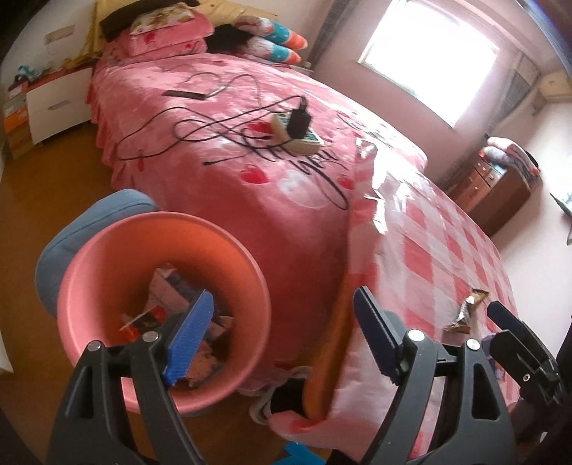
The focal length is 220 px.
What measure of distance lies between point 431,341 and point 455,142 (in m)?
2.80

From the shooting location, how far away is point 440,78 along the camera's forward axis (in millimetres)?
1557

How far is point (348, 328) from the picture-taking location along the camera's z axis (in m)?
0.14

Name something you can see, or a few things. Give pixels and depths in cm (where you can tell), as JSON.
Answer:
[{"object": "wooden chest", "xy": [500, 186]}, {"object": "blue cushion", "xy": [107, 211], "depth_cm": 22.8}, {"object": "pink bin", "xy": [200, 250], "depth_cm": 26.0}, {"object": "pink bed", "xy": [232, 171], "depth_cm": 34.4}, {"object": "wrapper", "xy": [468, 311]}, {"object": "nightstand", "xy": [57, 103]}]

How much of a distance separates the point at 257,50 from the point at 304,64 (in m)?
1.15

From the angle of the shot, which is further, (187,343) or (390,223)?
(390,223)

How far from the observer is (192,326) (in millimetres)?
85

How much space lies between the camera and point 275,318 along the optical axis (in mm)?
285

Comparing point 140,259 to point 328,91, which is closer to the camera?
point 140,259

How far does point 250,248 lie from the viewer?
0.30m

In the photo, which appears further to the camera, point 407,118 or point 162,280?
point 407,118

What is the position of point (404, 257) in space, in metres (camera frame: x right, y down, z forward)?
(0.139, 0.027, 0.221)

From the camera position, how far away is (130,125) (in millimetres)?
436

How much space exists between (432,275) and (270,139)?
442 millimetres

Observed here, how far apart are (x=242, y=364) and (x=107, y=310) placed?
19.7 cm

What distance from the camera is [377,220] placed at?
20.8 centimetres

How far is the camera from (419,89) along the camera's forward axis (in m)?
1.81

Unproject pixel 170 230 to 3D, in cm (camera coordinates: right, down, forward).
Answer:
(-13.3, -0.4, 23.5)
